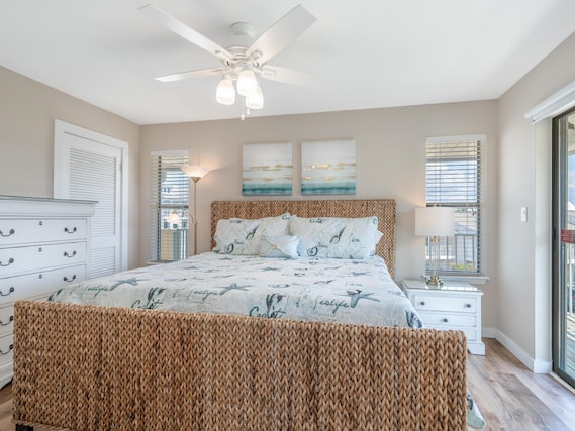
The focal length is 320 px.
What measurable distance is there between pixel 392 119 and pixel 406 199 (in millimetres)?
891

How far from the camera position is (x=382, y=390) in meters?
1.29

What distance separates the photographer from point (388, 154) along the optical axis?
11.6 feet

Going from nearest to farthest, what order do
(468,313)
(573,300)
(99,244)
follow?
(573,300) < (468,313) < (99,244)

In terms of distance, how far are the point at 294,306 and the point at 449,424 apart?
0.76 meters

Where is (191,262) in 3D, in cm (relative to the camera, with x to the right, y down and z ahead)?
(-79, 39, 259)

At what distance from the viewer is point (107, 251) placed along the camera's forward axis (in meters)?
3.73

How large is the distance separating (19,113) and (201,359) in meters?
2.76

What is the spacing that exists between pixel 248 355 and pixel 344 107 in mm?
2910

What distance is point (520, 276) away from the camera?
279 centimetres

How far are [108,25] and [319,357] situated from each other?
2.30 m

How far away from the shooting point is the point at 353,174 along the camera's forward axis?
11.8ft

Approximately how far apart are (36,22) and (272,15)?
1.49 metres

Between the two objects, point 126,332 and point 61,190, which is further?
point 61,190

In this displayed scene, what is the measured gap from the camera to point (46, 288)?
2542 millimetres

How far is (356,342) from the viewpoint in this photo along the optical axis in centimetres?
131

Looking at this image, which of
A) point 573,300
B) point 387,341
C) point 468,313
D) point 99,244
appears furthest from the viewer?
point 99,244

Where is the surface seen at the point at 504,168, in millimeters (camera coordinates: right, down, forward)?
(2094, -458, 3096)

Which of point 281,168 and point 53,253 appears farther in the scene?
point 281,168

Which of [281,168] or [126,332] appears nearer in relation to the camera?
[126,332]

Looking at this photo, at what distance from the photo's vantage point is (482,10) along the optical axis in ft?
6.07

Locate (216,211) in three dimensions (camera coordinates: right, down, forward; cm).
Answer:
(-87, -5, 387)

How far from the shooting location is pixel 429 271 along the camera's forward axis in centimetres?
344
